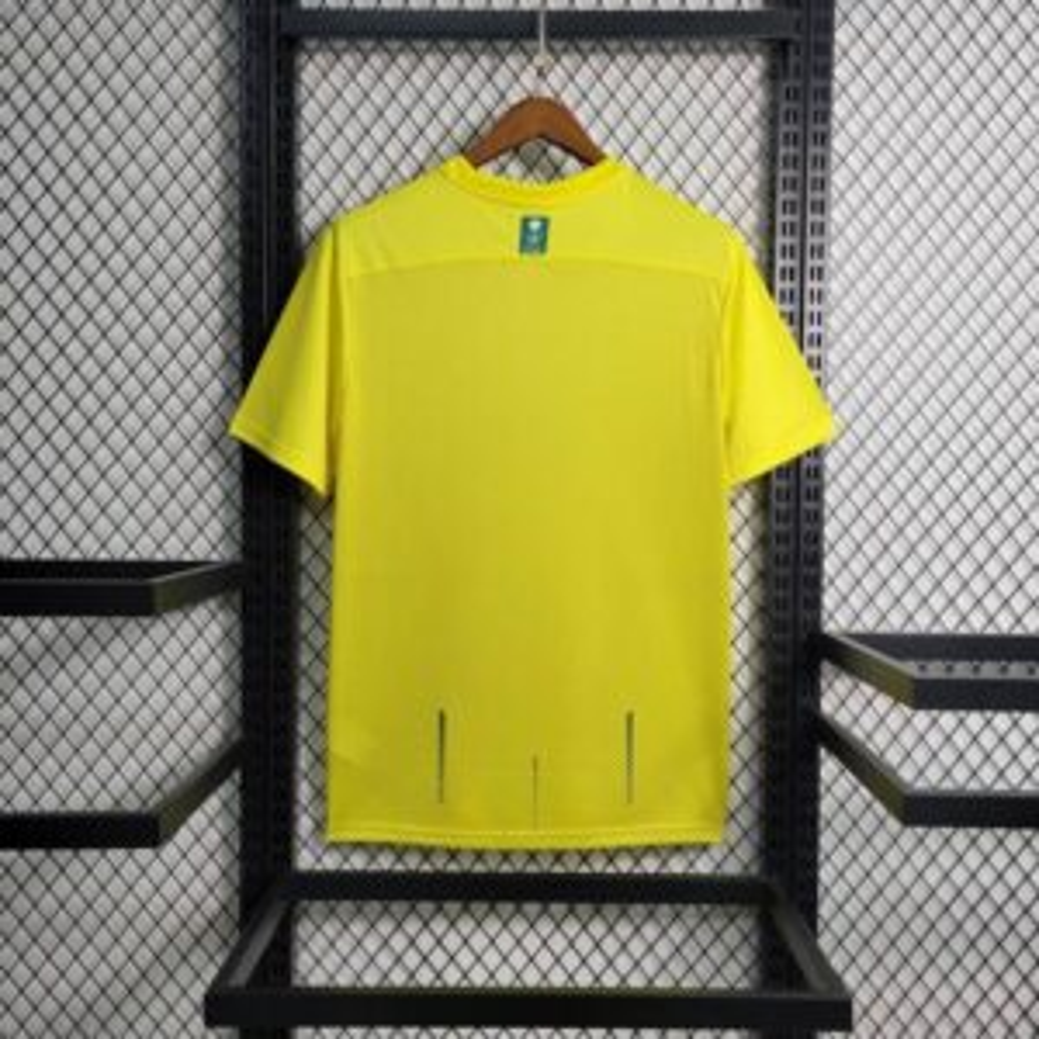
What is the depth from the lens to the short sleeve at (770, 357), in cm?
113.0
